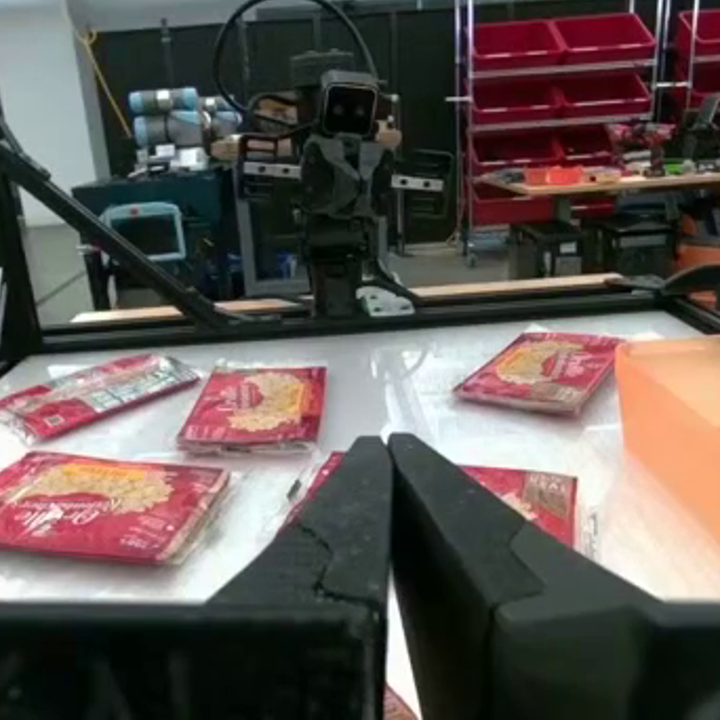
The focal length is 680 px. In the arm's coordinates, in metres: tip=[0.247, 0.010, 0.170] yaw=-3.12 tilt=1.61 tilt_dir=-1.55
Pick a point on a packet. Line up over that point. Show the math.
Packet: at (89, 508)
Spot straight below the gripper: below the image
Gap right in the image ≈ -0.165 m
Gap up in the image ≈ 0.264 m
Image right, in the arm's axes = (cos(yaw), sin(yaw)) = (cos(-3.12), sin(-3.12)) = (-1.000, -0.022)
Image up, in the arm's axes = (-sin(yaw), cos(yaw)) = (0.022, -1.000)
Move = gap right × image right + gap up × image up = -0.165 × (-1.000, -0.022) + 0.264 × (0.022, -1.000) = (0.171, -0.260) m
New position = tip + move = (0.247, 0.010) + (0.171, -0.260) = (0.418, -0.250) m
Distance to move = √(0.171² + (-0.260)²) = 0.311 m
Lined up before the move (within 0.02 m)? 0.311 ≥ 0.02, so no
